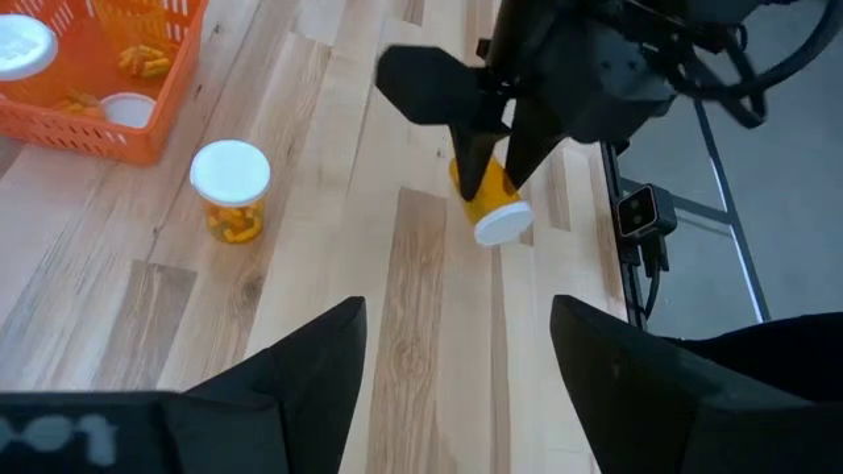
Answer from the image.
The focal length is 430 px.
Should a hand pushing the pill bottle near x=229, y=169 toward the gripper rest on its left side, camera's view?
yes
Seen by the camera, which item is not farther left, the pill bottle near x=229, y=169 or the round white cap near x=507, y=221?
the round white cap
